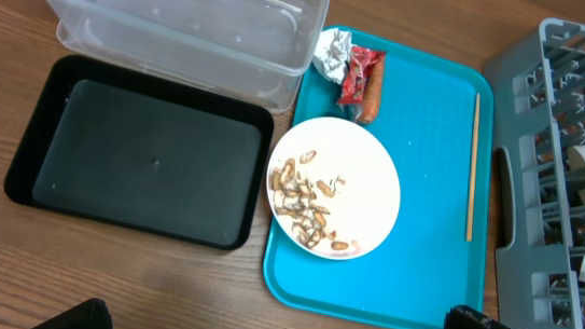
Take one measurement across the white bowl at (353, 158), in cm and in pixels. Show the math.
Real size: about 18.5 cm
Edges: (333, 118), (333, 259)
Size in pixels = 259 - 118 = 141 px
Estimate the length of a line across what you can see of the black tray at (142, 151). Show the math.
Real size: about 18.8 cm
Edges: (122, 224), (157, 79)
Size in pixels = sqrt((157 - 122)^2 + (224 - 79)^2) = 149 px
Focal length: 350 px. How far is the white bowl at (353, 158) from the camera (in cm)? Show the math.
Depth = focal length * real size / size in pixels = 350 * 18.5 / 141 = 45.9 cm
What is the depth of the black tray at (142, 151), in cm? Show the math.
Depth = focal length * real size / size in pixels = 350 * 18.8 / 149 = 44.2 cm
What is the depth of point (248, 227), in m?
0.438
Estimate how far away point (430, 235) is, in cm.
49.1
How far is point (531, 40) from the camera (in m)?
0.509
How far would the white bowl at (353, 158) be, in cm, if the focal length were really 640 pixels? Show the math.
Depth = focal length * real size / size in pixels = 640 * 18.5 / 141 = 84.0 cm
